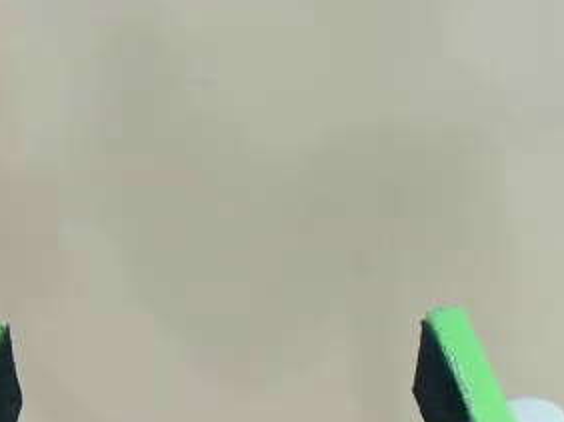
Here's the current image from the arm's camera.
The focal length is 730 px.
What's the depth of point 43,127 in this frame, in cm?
approximately 44.1 cm
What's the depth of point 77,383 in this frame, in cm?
approximately 36.6 cm
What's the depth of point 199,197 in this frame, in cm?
approximately 41.9 cm
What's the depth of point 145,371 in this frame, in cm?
approximately 37.1 cm
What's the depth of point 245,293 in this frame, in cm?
approximately 39.3 cm
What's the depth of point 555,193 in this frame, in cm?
approximately 42.3 cm
